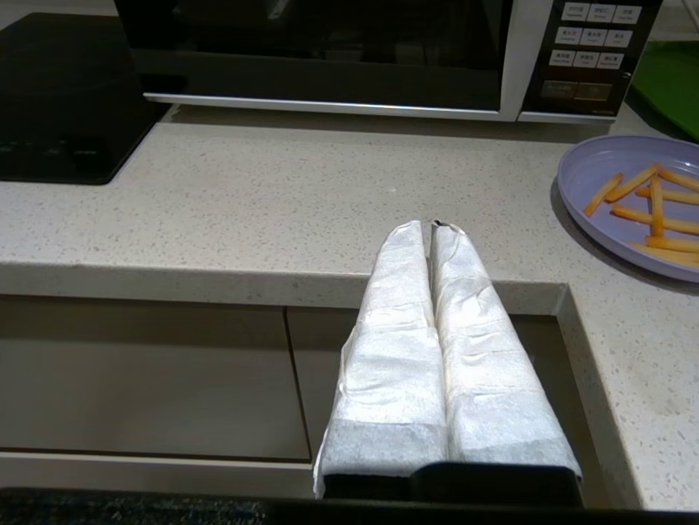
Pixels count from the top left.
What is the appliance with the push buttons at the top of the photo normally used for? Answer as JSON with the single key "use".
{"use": "heating food"}

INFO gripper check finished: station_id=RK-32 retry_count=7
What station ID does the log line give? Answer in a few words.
Station ID RK-32

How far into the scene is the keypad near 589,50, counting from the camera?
402 mm.

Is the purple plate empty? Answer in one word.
No

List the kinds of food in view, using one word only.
Fries

